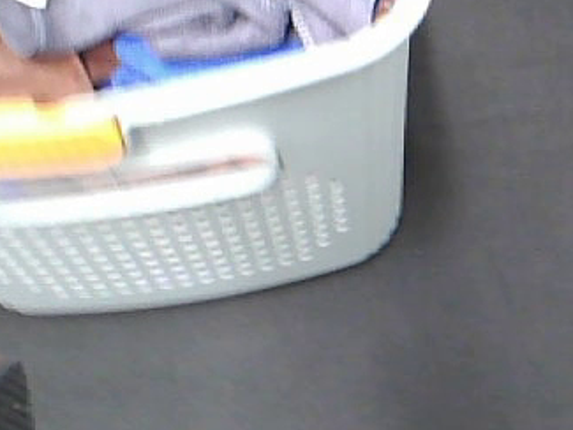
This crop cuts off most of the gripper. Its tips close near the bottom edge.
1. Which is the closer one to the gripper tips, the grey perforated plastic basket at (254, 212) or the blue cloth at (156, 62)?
grey perforated plastic basket
